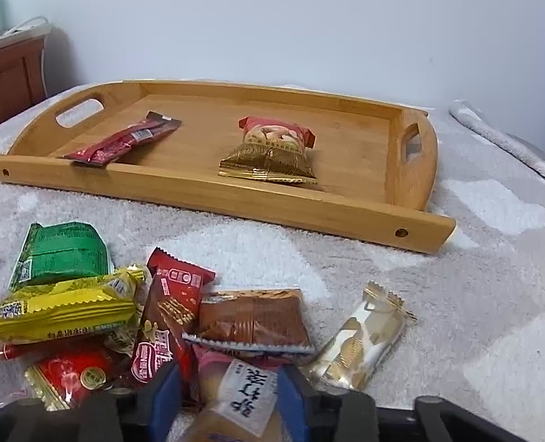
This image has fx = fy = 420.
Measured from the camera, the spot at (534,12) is 53.1 centimeters away.
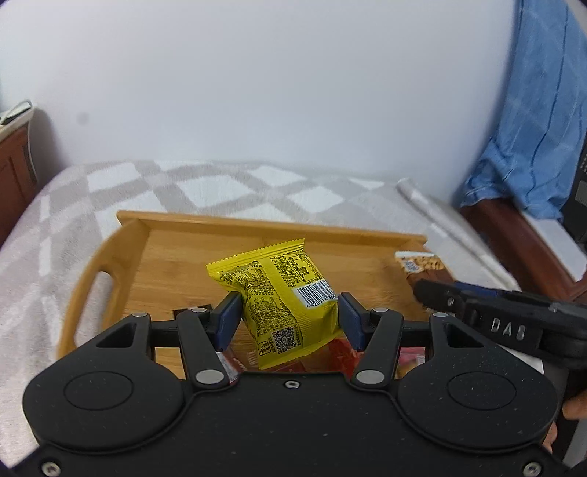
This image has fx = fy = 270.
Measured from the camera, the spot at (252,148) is 47.8 centimeters away.
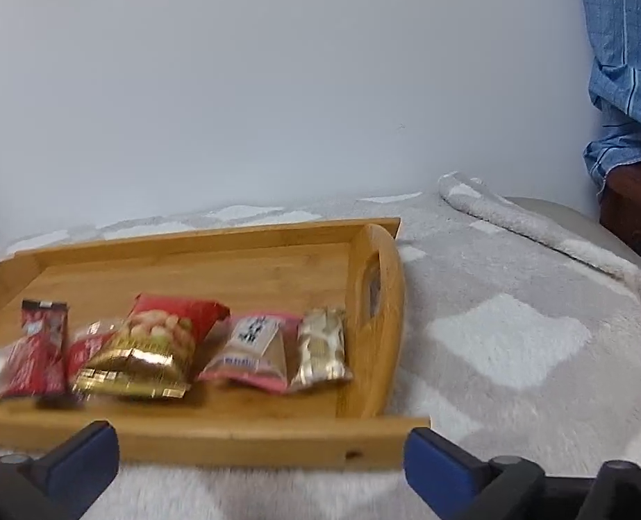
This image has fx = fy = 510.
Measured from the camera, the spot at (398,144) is 64.4 centimeters away.
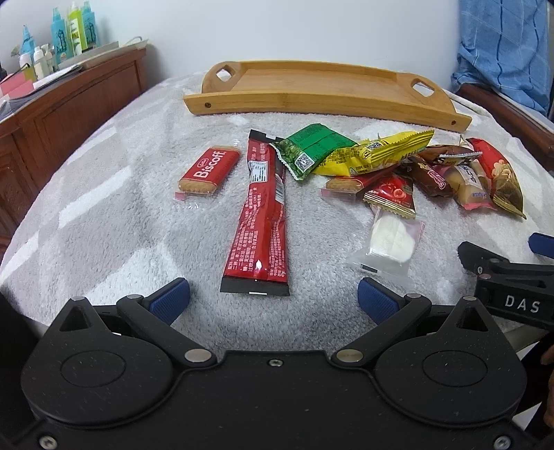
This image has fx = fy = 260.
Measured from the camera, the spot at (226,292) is 14.7 centimeters away.
